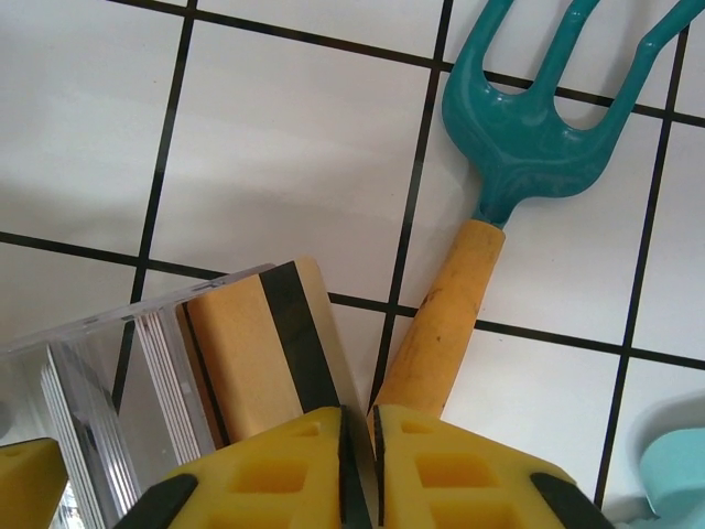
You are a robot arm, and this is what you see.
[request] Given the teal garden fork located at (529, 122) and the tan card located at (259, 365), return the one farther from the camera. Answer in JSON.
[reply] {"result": "teal garden fork"}
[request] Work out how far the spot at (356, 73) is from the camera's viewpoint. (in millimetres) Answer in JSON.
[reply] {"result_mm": 173}
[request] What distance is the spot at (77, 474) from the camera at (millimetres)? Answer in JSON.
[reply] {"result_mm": 117}
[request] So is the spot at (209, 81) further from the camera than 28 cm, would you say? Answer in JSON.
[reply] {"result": false}
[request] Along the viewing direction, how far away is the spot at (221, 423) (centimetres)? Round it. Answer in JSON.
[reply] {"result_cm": 10}
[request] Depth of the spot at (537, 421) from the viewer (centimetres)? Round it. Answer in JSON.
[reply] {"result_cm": 18}
